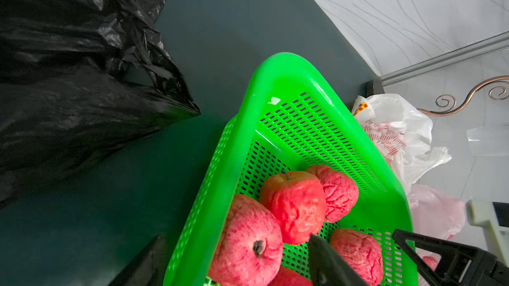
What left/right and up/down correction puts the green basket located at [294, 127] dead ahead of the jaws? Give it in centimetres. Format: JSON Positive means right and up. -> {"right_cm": 6.7, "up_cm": 0.0}
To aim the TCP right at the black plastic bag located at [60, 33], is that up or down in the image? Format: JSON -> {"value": "up"}
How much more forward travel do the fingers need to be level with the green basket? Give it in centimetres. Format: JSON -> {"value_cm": 14.5}
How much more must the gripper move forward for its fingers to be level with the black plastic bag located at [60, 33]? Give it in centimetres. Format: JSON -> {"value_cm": 5.4}
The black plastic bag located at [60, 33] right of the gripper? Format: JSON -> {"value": false}
